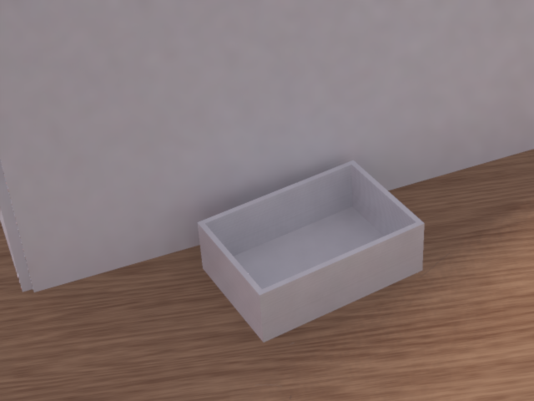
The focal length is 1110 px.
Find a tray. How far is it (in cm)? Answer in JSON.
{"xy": [307, 241], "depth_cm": 71.6}
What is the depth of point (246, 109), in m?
0.68
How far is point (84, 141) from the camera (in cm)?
64.6
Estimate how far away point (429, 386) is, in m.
0.62
